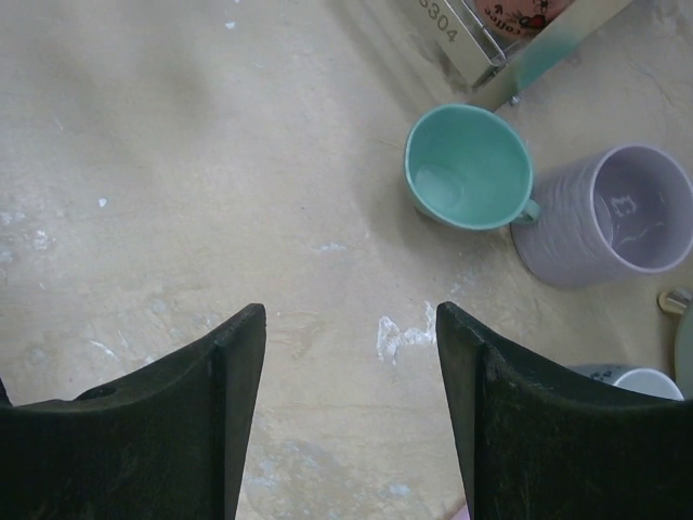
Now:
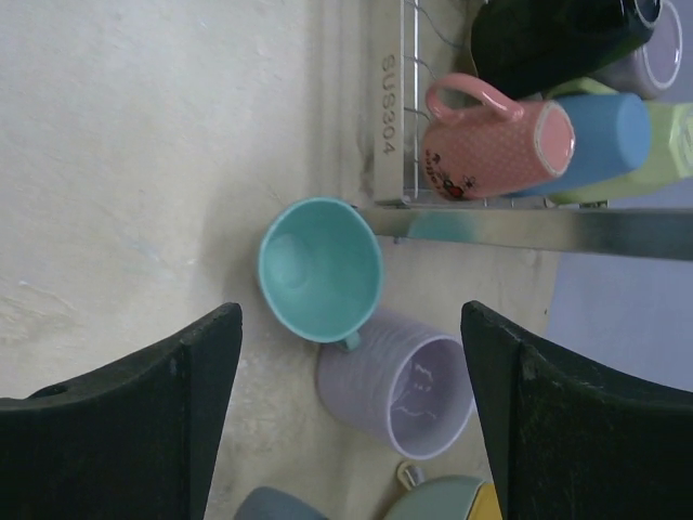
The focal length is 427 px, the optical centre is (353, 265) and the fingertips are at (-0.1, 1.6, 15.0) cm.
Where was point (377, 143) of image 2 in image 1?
[440, 41]
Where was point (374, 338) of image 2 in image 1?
[550, 197]
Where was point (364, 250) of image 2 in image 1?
[489, 129]
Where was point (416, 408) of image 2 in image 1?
[638, 230]
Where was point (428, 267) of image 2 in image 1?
[562, 112]
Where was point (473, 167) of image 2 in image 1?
out of view
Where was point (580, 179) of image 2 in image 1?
out of view
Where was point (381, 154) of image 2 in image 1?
[449, 45]
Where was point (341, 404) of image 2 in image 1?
[560, 269]
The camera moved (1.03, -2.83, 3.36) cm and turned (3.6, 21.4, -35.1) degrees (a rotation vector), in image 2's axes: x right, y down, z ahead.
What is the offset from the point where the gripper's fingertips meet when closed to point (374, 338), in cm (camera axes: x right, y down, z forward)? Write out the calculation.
In image 1: (550, 197)
Lens distortion: small
With the camera's turn undone = (550, 197) rotated by (-3.6, -21.4, 35.1) degrees = (382, 296)
Shift in y = 296 − 338 = -42 px
Pixels from centre = 296 − 265 = 31 px
Depth = (focal length × move down − pixels from centre × move ahead) ÷ shift = (427 × (-2.83) − 31 × 3.36) ÷ (-42) = (-1208.41 − 104.16) ÷ (-42) = -1312.57 ÷ (-42) = 31.3 cm
Right of the camera = (x − centre x) × depth ÷ focal length = (374 − 353) × 31.3 ÷ 427 = 1.5 cm
Down from the camera = (y − centre y) × depth ÷ focal length = (338 − 265) × 31.3 ÷ 427 = 5.4 cm
Offset = (right, down, depth) − fingertips = (1.5, 5.4, 31.3) − (-0.1, 1.6, 15.0) = (1.6, 3.8, 16.3) cm
Between the fingers? no
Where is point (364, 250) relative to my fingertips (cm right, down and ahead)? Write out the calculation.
In image 1: (489, 129)
Lens distortion: small
With the camera's turn undone = (489, 129) rotated by (-3.6, -21.4, 35.1) degrees = (374, 214)
Shift in y = 214 − 250 = -36 px
Pixels from centre = 214 − 265 = -51 px
Depth = (focal length × move down − pixels from centre × move ahead) ÷ shift = (427 × (-2.83) − (-51) × 3.36) ÷ (-36) = (-1208.41 − (-171.36)) ÷ (-36) = -1037.05 ÷ (-36) = 28.8 cm
Right of the camera = (x − centre x) × depth ÷ focal length = (364 − 353) × 28.8 ÷ 427 = 0.7 cm
Down from the camera = (y − centre y) × depth ÷ focal length = (250 − 265) × 28.8 ÷ 427 = -1.0 cm
Offset = (right, down, depth) − fingertips = (0.7, -1.0, 28.8) − (-0.1, 1.6, 15.0) = (0.8, -2.6, 13.8) cm
Between the fingers? no
